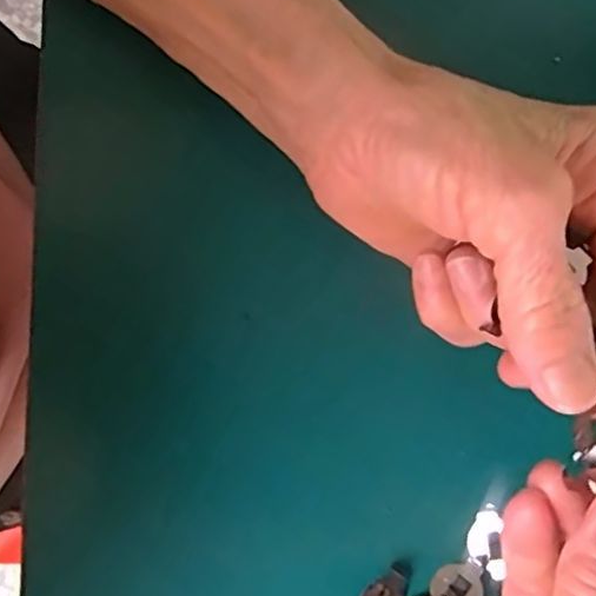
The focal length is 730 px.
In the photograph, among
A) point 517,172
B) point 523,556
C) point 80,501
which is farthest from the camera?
point 80,501

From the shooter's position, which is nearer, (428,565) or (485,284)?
(485,284)

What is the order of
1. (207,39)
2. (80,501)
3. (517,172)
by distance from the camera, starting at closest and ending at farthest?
(517,172) < (207,39) < (80,501)

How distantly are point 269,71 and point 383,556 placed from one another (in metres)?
0.161

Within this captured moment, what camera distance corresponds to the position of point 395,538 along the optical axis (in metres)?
0.247

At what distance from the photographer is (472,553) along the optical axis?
0.799 feet

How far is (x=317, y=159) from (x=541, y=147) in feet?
0.208

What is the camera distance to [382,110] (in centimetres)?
19.2

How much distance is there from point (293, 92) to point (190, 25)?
4.6 cm

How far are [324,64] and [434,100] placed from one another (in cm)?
3.4

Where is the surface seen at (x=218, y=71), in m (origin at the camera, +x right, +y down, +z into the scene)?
(-0.026, -0.073, 0.233)

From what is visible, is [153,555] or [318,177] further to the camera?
[153,555]

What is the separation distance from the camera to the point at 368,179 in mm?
204

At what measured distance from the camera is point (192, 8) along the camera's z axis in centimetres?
22.6

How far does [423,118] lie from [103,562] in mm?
178

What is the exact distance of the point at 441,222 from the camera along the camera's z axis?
19.5 centimetres

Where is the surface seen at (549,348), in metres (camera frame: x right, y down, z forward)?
(0.065, 0.013, 0.189)

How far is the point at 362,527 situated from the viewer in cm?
24.9

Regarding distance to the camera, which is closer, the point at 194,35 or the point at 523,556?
the point at 523,556

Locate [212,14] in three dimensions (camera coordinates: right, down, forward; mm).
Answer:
(-26, -88, 223)

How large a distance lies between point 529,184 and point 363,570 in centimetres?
14.1

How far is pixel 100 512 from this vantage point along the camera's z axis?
0.825ft

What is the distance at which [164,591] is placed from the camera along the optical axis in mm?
245
